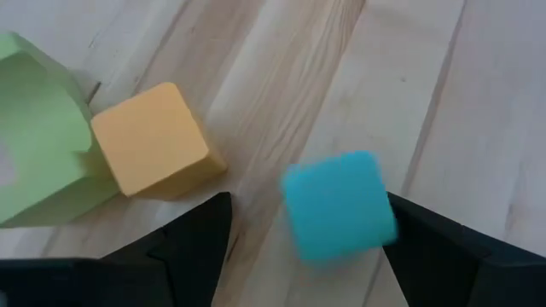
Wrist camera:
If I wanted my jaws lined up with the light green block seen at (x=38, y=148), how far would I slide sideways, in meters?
left 0.10 m
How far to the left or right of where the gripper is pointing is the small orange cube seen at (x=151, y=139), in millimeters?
left 47 mm
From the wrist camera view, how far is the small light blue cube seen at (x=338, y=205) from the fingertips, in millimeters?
33 mm
